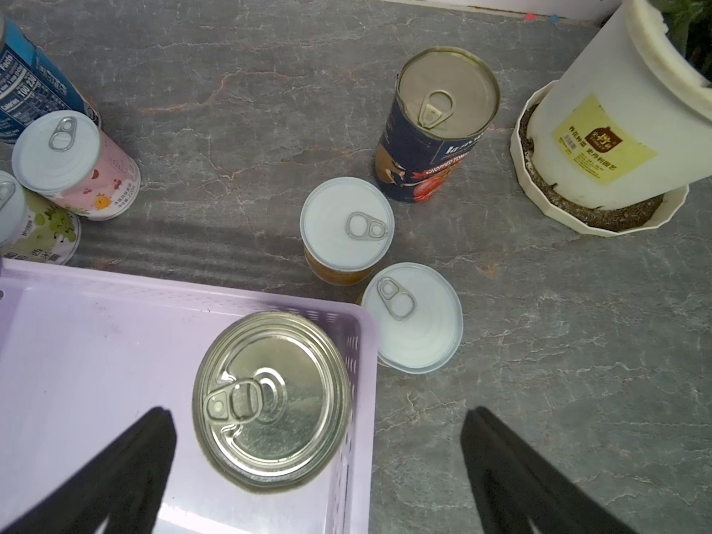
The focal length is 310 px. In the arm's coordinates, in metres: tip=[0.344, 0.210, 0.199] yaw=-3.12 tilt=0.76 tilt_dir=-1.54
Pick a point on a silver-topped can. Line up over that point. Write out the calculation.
Silver-topped can: pixel (271, 399)
Going straight down, the gripper lands at: (317, 397)
Gap right in the image ≈ -0.025 m
Gap up in the image ≈ -0.001 m
Image right, in the arm's axes = (cos(yaw), sin(yaw)) = (cos(-3.12), sin(-3.12)) = (-1.000, -0.022)
Image up, in the arm's axes = (-sin(yaw), cos(yaw)) = (0.022, -1.000)
Move = gap right * image right + gap up * image up = -0.025 * (-1.000, -0.022) + (-0.001) * (0.022, -1.000) = (0.025, 0.002) m
Goal = tip + move = (0.344, 0.210) + (0.025, 0.002) = (0.369, 0.212) m
Distance to move = sqrt(0.025^2 + 0.002^2) = 0.025 m
Already lined up (within 0.02 m)? 0.025 >= 0.02, so no
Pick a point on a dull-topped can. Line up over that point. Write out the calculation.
Dull-topped can: pixel (70, 163)
Going straight down, the gripper lands at: (317, 397)
Gap right in the image ≈ -0.209 m
Gap up in the image ≈ 0.162 m
Image right, in the arm's axes = (cos(yaw), sin(yaw)) = (cos(-3.12), sin(-3.12)) = (-1.000, -0.022)
Image up, in the arm's axes = (-sin(yaw), cos(yaw)) = (0.022, -1.000)
Move = gap right * image right + gap up * image up = -0.209 * (-1.000, -0.022) + 0.162 * (0.022, -1.000) = (0.213, -0.157) m
Goal = tip + move = (0.344, 0.210) + (0.213, -0.157) = (0.557, 0.053) m
Distance to move = sqrt(0.213^2 + (-0.157)^2) = 0.265 m
Already lined up (within 0.02 m)? 0.265 >= 0.02, so no
